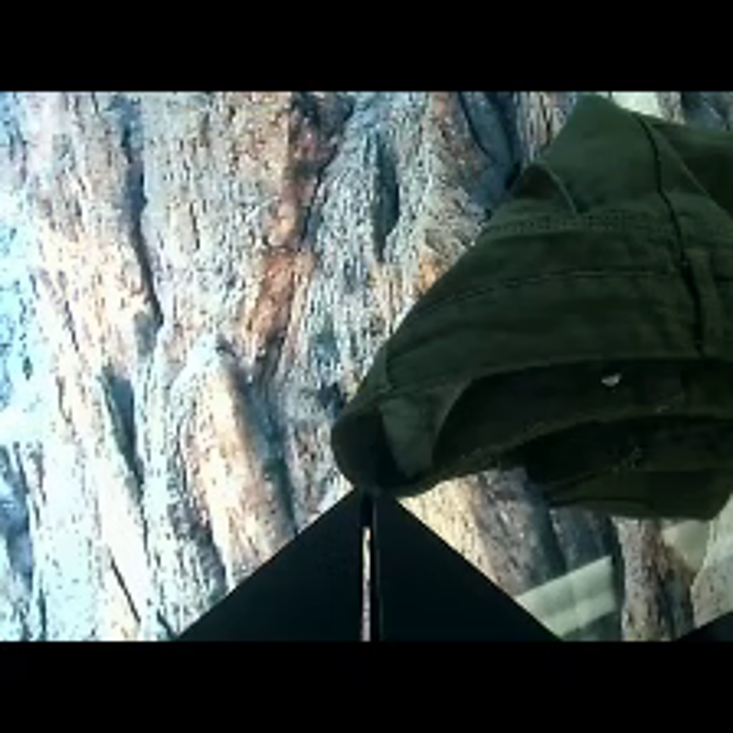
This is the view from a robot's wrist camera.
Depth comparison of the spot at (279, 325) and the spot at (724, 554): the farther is the spot at (724, 554).
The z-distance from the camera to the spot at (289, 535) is 41.8 centimeters.
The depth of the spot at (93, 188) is 40.6 centimeters.
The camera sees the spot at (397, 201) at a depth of 45.4 centimeters.
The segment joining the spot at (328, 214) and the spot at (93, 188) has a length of 12.6 centimeters.
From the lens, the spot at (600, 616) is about 47.9 centimeters away.
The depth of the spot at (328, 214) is 44.0 centimeters.
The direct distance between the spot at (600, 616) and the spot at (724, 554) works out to 9.8 centimeters.
